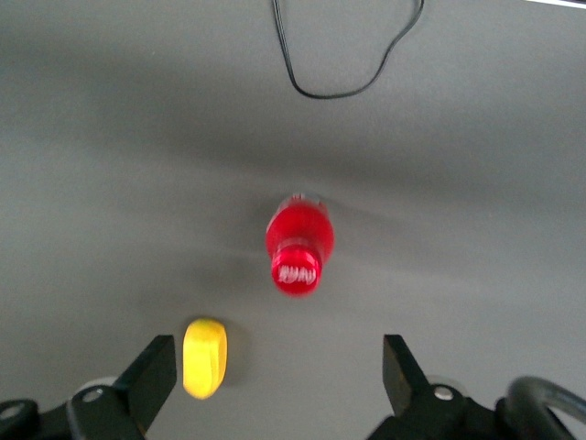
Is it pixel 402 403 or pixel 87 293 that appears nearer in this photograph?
pixel 402 403

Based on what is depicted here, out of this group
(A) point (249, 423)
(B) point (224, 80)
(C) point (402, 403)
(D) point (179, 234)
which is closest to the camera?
(C) point (402, 403)

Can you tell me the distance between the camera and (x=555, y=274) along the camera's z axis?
1.206ft

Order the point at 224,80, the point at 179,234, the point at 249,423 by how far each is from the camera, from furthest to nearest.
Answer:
the point at 249,423
the point at 179,234
the point at 224,80

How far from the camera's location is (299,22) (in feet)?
1.09

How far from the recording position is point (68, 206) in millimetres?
366

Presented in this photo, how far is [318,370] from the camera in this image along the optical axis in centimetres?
39.2

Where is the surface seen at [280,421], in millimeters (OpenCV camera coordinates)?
(-19, 232, 405)

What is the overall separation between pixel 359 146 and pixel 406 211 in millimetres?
82

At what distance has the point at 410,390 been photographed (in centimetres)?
10.4

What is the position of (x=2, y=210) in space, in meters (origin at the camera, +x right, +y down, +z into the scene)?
(-0.311, -0.011, 0.368)

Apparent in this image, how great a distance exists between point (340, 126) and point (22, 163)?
0.33 metres

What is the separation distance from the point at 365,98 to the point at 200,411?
38.8 centimetres

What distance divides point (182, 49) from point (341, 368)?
0.37m

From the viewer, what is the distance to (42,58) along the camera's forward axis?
13.42 inches

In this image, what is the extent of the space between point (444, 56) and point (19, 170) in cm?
44.0

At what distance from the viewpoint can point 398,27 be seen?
330mm

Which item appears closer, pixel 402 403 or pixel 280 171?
pixel 402 403

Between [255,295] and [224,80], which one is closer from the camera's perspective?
[224,80]

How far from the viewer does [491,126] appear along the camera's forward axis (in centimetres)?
34.3

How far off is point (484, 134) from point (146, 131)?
0.34m

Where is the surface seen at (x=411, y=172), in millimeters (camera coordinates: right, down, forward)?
(114, -48, 353)

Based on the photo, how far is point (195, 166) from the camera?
356 mm
